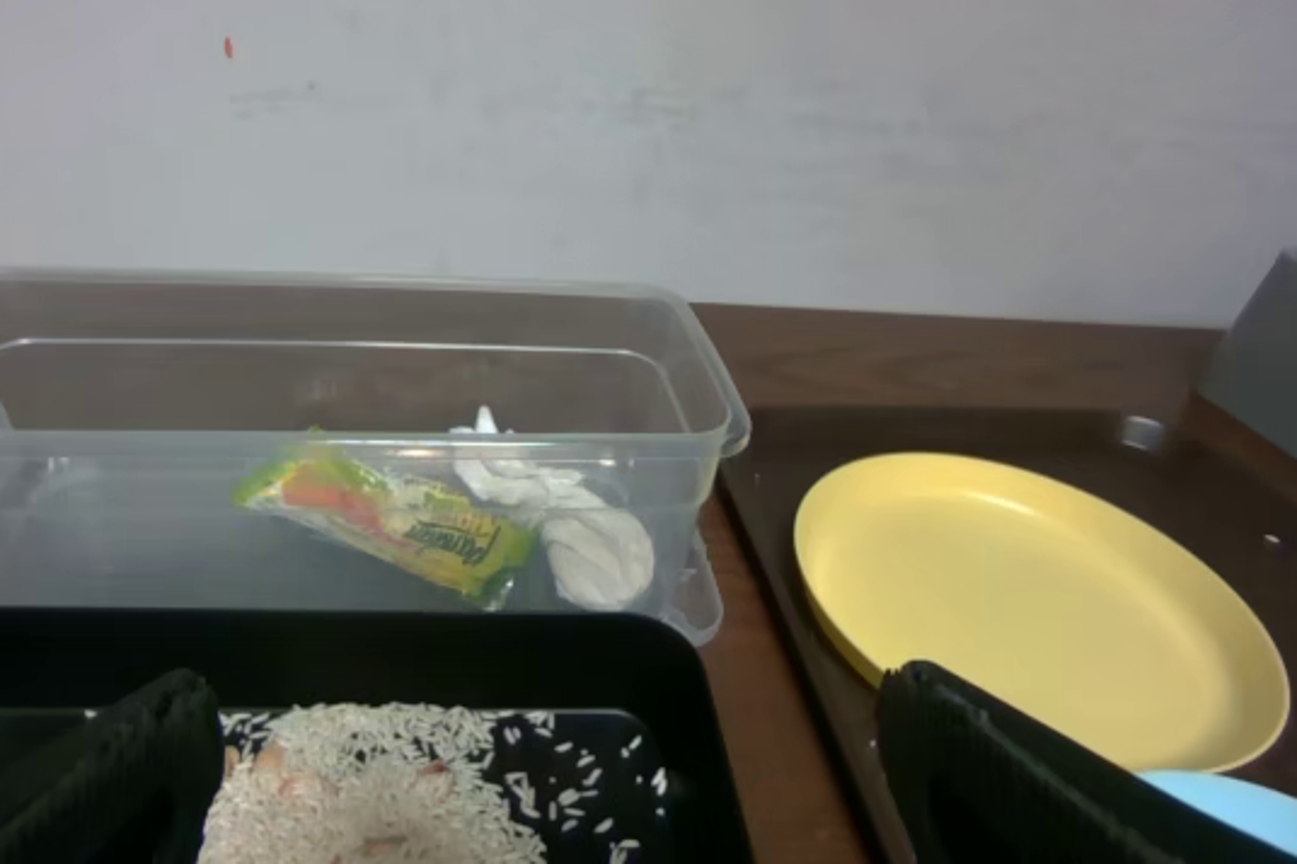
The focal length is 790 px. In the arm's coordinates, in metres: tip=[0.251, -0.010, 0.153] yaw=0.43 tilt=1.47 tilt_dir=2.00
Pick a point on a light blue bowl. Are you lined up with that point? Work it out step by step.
Light blue bowl: pixel (1274, 816)
Spot straight below the gripper: below the picture
Error right in the picture ≈ 0.213 m
Error up in the picture ≈ 0.065 m
Picture right, in the arm's axes = (cos(yaw), sin(yaw)) = (cos(0.43), sin(0.43)) = (0.909, 0.417)
Picture up, in the arm's axes = (-sin(yaw), cos(yaw)) = (-0.417, 0.909)
Move = error right × picture right + error up × picture up = 0.213 × (0.909, 0.417) + 0.065 × (-0.417, 0.909) = (0.167, 0.148) m
New position = tip + move = (0.251, -0.010) + (0.167, 0.148) = (0.418, 0.138) m
Length of the move = √(0.167² + 0.148²) = 0.223 m
Lined up (within 0.02 m)? 0.223 ≥ 0.02, so no
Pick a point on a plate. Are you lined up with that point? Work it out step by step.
Plate: pixel (988, 574)
Spot straight below the gripper: below the picture
Error right in the picture ≈ 0.215 m
Error up in the picture ≈ 0.206 m
Picture right, in the arm's axes = (cos(yaw), sin(yaw)) = (cos(0.43), sin(0.43)) = (0.909, 0.417)
Picture up, in the arm's axes = (-sin(yaw), cos(yaw)) = (-0.417, 0.909)
Move = error right × picture right + error up × picture up = 0.215 × (0.909, 0.417) + 0.206 × (-0.417, 0.909) = (0.110, 0.277) m
New position = tip + move = (0.251, -0.010) + (0.110, 0.277) = (0.361, 0.267) m
Length of the move = √(0.110² + 0.277²) = 0.298 m
Lined up (within 0.02 m)? 0.298 ≥ 0.02, so no
